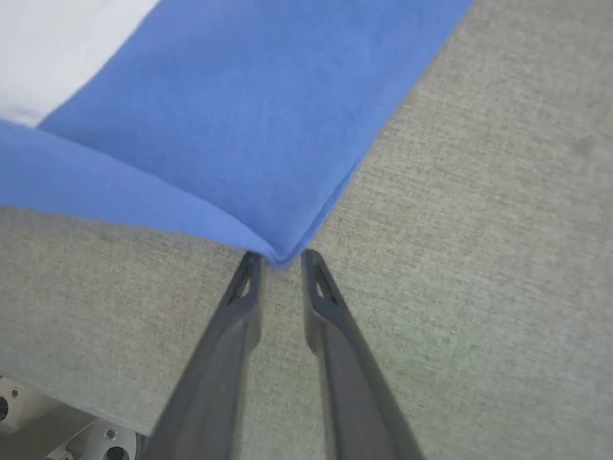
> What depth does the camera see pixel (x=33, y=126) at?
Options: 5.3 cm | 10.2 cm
10.2 cm
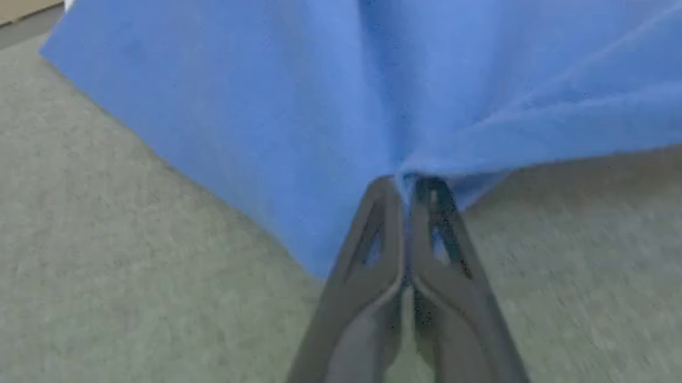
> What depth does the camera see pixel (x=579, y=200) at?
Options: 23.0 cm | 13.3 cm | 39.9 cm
13.3 cm
